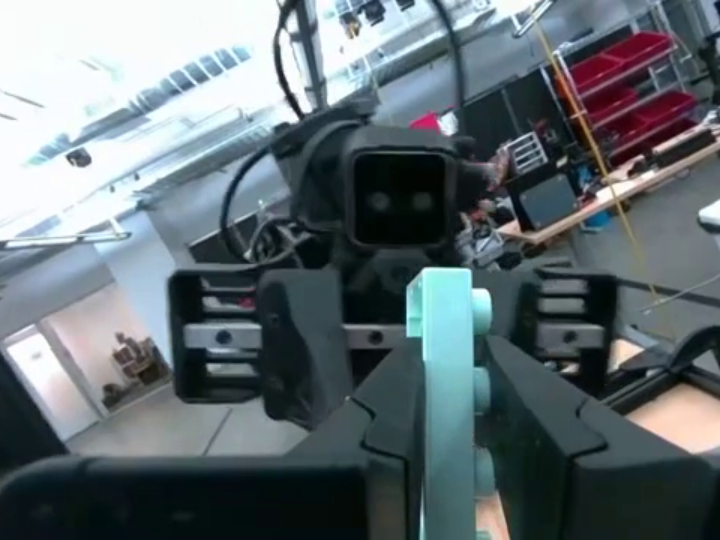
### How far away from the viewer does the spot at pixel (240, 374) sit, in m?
Somewhere near 0.206 meters.

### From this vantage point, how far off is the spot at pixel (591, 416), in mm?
Estimated at 64 millimeters.

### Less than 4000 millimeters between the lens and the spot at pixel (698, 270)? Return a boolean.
true

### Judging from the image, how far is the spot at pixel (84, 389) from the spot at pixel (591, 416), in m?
approx 5.794 meters

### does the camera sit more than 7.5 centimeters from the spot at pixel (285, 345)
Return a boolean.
true

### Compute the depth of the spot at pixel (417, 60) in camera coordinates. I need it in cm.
Roughly 463.8 centimeters.

